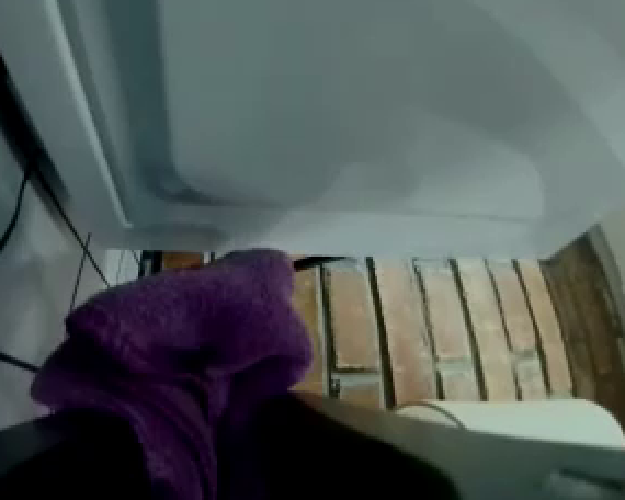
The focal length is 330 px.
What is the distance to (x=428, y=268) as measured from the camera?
417 mm

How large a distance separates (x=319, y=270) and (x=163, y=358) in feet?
0.973

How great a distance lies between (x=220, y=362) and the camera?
0.086 meters

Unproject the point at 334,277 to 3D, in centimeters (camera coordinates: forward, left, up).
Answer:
(37.2, -2.4, -3.0)

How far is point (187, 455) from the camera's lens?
7.5 cm

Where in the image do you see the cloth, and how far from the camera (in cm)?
(187, 415), 7.7 cm

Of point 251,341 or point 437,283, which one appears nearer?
point 251,341

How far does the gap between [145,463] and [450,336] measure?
372 millimetres

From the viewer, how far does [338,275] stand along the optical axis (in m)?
0.374

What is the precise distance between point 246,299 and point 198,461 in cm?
4.6

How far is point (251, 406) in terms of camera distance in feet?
0.296

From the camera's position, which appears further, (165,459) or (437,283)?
(437,283)

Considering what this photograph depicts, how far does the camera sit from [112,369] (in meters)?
0.070

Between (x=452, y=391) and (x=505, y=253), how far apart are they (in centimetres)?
22.8

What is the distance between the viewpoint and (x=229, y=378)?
8.9 cm

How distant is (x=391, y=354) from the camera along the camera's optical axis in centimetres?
34.9

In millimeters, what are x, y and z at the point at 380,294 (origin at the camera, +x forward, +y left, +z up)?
(378, -75, -49)
